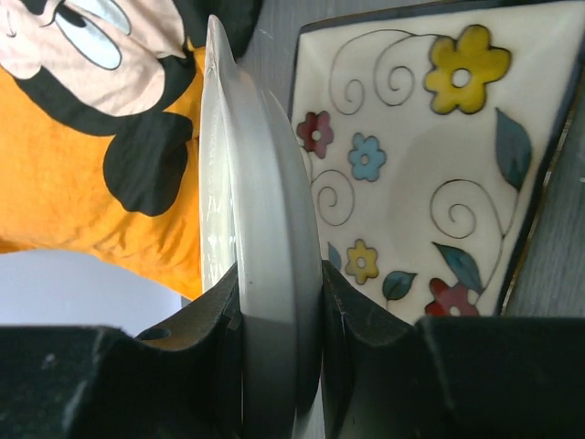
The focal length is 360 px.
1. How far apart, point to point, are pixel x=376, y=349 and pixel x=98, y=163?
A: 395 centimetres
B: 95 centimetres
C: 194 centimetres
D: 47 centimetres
D: 47 centimetres
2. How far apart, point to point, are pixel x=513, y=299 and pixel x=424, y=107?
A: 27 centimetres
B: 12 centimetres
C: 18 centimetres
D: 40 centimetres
B: 12 centimetres
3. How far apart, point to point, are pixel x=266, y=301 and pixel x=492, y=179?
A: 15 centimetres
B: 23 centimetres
A: 15 centimetres
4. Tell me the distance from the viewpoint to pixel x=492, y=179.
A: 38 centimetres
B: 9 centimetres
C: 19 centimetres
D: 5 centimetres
C: 19 centimetres
